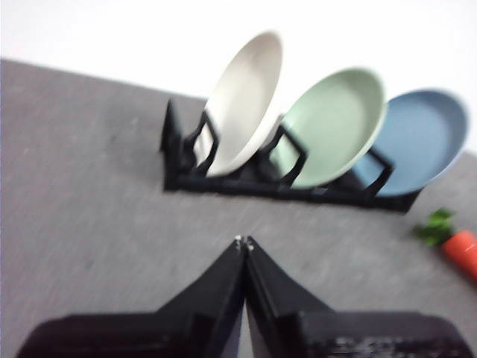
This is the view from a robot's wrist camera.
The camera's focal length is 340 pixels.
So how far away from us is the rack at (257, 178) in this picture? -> ~51.4 centimetres
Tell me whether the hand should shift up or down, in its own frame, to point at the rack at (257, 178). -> down
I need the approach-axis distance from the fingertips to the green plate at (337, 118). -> ~40.6 centimetres
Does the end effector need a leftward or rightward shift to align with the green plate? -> right
